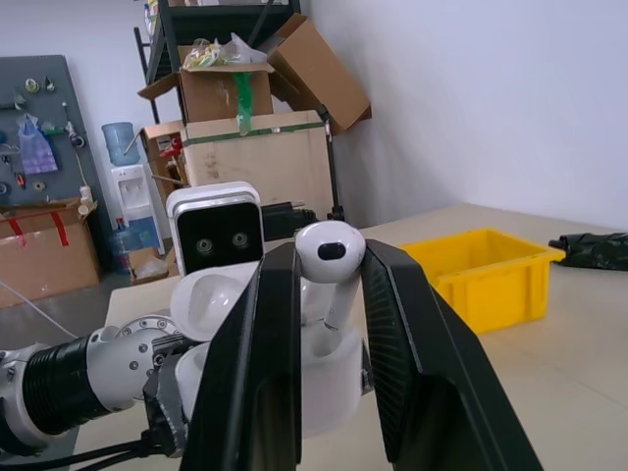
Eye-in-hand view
Which is nearer in depth, the surface at (487, 281) or the surface at (607, 276)?
Answer: The surface at (487, 281) sits closer.
Quick one: depth of the surface at (523, 296)?
Answer: Roughly 42.4 cm from the viewpoint.
How far into the scene is the surface at (174, 229), counting from the camera?
Answer: It's about 19.6 cm away.
Which sits in front relative to the camera, the surface at (469, 281) or the surface at (86, 339)?
Answer: The surface at (86, 339) is closer to the camera.
Tell me the distance between the camera and the surface at (16, 406).
Answer: I'd estimate 23.5 cm.
